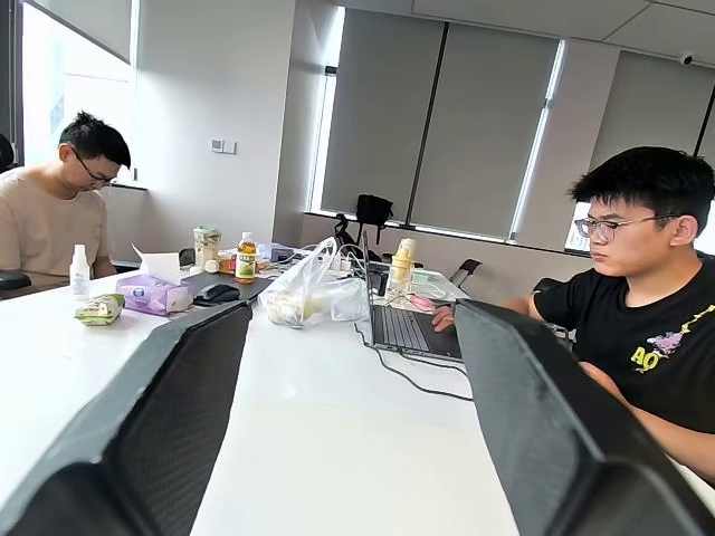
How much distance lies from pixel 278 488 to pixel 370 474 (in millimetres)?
102

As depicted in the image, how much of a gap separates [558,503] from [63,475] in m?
0.074

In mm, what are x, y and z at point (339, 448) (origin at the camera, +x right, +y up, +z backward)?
(-21, -195, -413)

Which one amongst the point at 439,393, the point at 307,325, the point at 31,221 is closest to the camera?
the point at 439,393

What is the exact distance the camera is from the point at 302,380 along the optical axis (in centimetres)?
55.2

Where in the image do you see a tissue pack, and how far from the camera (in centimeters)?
[152,293], 70.9 centimeters

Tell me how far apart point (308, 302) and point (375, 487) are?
47.6 centimetres

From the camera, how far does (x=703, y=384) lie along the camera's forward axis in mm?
580

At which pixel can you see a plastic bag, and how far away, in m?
[307,293], 0.781 m

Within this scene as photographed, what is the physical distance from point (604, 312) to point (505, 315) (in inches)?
34.45

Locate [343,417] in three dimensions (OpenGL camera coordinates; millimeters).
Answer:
(-18, -182, -476)

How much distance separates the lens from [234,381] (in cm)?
9.1

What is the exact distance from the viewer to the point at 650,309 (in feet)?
2.214

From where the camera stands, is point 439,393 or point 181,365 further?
point 439,393

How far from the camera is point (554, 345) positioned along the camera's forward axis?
6.6 centimetres

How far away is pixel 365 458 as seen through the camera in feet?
1.323

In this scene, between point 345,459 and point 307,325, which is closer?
point 345,459

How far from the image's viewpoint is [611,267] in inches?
27.02

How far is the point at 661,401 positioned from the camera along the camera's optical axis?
0.629 metres

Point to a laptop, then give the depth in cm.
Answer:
(407,325), 89.8 cm
